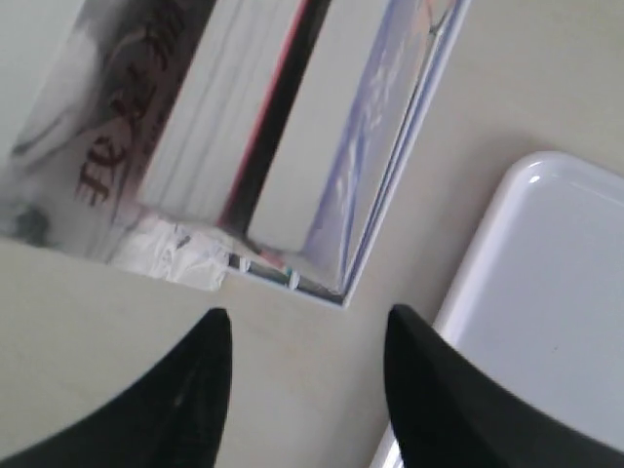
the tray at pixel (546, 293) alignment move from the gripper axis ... 13.8 cm right and 6.9 cm down
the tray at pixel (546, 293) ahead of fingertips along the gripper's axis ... 14.4 cm
